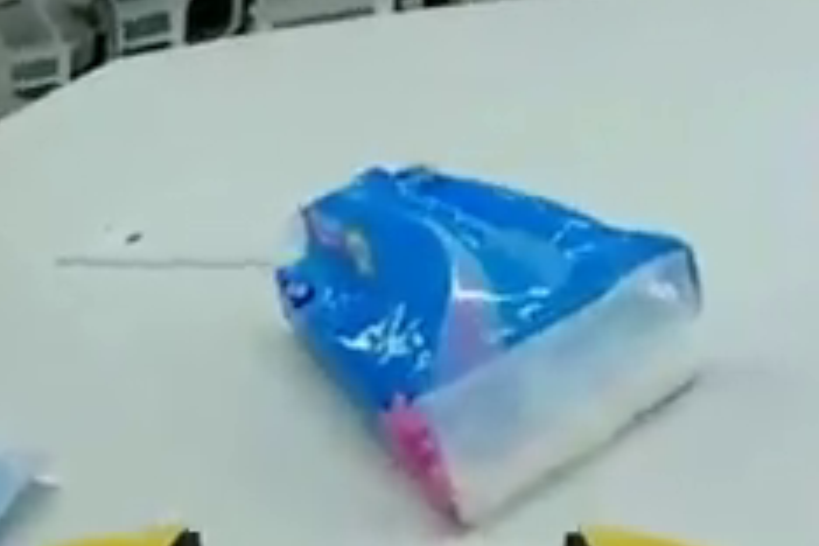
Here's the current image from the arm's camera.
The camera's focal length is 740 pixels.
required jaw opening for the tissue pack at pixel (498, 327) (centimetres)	9
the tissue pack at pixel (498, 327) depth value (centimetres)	20
